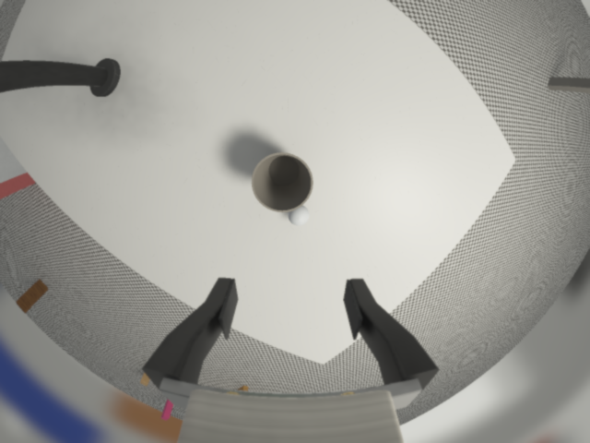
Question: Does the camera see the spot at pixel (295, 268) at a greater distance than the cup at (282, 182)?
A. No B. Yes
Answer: B

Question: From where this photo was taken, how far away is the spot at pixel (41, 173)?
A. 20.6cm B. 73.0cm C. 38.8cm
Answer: C

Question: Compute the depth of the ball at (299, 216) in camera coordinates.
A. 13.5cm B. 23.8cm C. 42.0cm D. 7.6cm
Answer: C

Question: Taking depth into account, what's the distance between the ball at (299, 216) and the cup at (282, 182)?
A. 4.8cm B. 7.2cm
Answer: B

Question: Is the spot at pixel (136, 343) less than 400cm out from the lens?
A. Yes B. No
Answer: A

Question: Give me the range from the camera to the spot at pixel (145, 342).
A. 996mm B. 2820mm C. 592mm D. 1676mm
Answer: D

